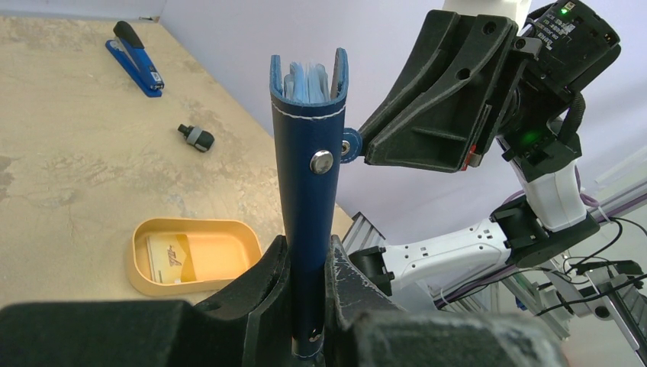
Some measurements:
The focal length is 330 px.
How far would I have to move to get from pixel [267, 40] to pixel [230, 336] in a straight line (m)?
approx. 0.828 meters
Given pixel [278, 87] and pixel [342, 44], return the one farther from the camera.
pixel [342, 44]
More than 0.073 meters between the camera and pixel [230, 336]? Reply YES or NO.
NO
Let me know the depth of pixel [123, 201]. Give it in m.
approx. 0.483 meters
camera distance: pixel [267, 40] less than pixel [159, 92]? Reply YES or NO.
NO
